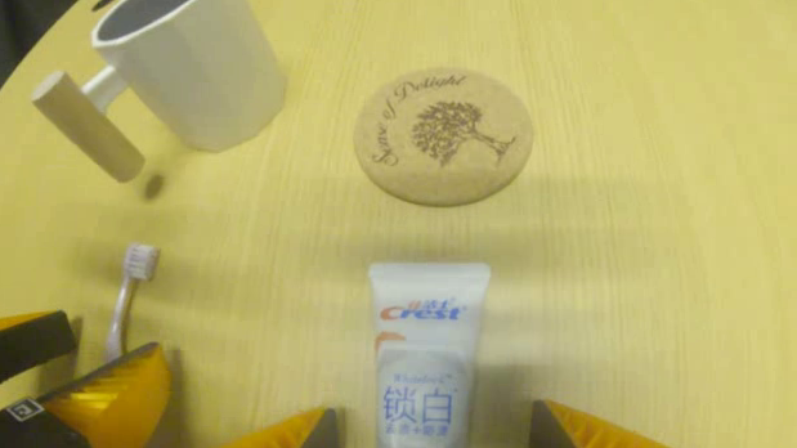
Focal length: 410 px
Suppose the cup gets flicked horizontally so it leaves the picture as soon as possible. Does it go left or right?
Left

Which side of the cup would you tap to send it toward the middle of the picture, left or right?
Left

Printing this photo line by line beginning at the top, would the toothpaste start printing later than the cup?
Yes

